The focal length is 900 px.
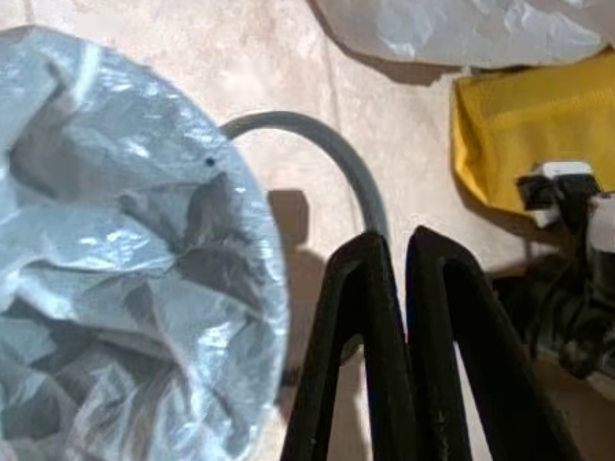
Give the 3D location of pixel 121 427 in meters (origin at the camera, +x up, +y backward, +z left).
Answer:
(-0.103, -0.461, 0.097)

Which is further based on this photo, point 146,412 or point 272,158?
point 272,158

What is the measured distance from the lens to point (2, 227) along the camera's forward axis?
50.5cm

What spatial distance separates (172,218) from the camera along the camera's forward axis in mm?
495

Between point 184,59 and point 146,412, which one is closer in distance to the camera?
point 146,412

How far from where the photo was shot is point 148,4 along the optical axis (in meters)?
0.765

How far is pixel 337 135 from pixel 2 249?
44.3 cm

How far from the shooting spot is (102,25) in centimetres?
73.7

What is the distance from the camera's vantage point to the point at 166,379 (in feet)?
1.564

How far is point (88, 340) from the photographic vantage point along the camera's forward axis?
51.5 cm

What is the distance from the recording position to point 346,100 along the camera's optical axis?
90.0 centimetres

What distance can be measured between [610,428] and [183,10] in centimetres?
76.9

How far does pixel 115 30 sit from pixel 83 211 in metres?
0.284

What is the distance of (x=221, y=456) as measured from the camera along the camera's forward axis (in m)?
0.458

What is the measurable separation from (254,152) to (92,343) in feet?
1.125

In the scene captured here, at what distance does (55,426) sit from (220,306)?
111 millimetres

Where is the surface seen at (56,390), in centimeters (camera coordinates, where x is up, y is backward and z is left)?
(-9.1, -50.2, 14.2)

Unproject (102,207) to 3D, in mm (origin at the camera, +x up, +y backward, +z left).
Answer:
(12, -500, 114)

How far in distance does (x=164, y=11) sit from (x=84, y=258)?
331 mm

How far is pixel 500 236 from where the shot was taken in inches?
40.93
